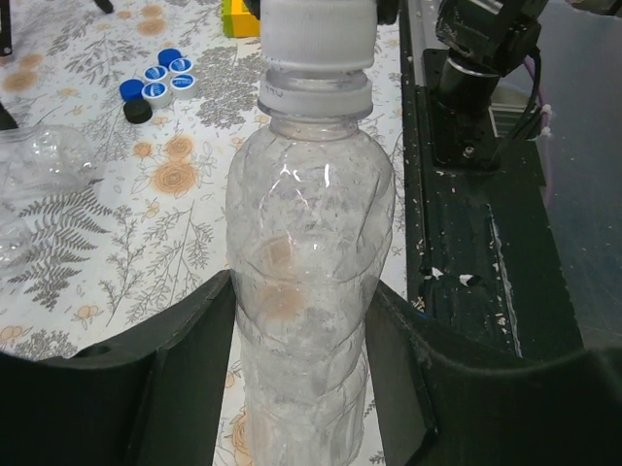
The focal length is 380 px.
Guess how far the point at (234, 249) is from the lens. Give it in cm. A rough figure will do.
12 cm

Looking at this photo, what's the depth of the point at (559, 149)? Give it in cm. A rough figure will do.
42 cm

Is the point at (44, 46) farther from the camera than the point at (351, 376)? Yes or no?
yes

